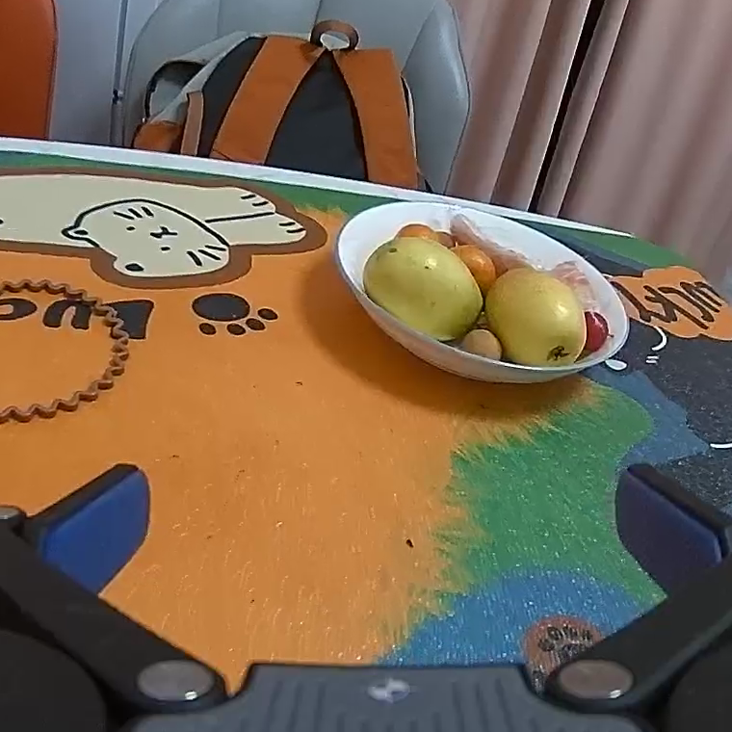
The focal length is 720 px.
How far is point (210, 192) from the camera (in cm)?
59.1
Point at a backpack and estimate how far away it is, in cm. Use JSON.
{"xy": [321, 108], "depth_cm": 88.3}
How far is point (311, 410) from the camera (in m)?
0.392
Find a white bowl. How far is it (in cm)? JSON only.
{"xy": [470, 369], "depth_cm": 41.3}
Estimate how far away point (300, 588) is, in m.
0.291
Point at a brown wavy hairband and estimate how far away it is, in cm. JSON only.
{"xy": [112, 373], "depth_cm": 37.4}
